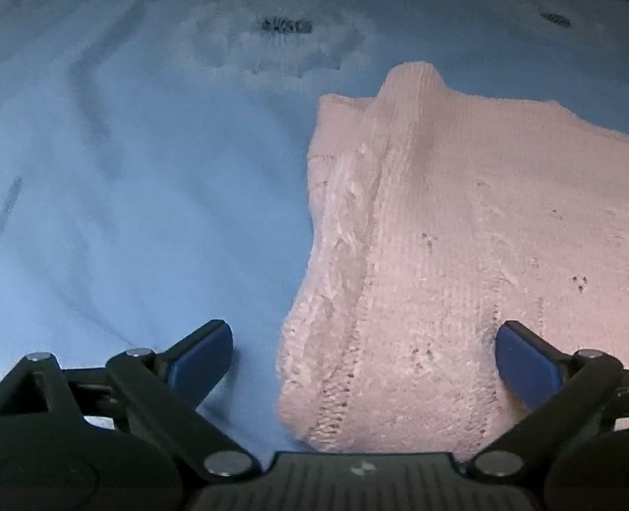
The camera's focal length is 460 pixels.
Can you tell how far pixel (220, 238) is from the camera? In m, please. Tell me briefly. Depth: 0.220 m.
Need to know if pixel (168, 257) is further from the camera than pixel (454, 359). yes
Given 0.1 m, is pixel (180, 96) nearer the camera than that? no
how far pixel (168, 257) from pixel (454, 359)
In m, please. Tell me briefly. Estimated: 0.137 m.
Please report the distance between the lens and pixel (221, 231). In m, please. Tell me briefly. 0.223 m.
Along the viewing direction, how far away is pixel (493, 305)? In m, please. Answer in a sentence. It's roughly 0.168 m from the lens.
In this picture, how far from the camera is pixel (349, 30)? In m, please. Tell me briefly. Looks like 0.362 m.
